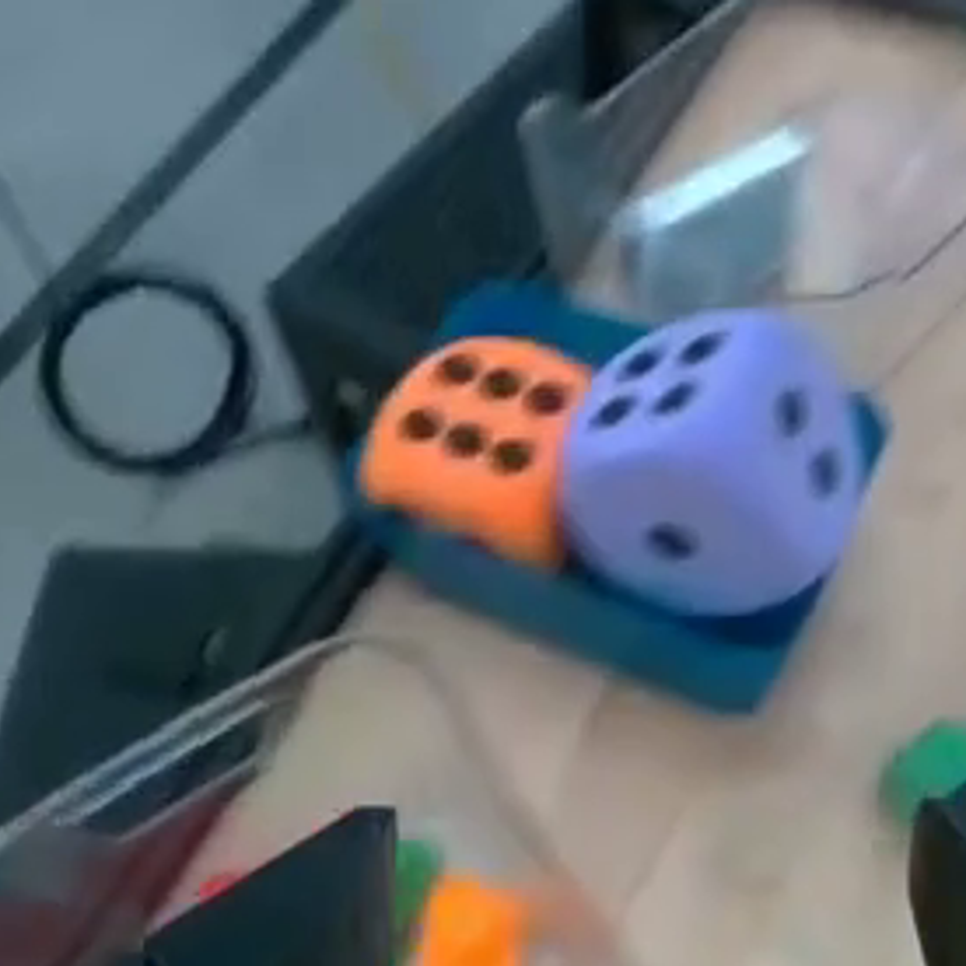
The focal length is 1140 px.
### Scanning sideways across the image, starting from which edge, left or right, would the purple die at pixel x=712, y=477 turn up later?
Left.

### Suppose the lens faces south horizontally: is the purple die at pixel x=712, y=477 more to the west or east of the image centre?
West.

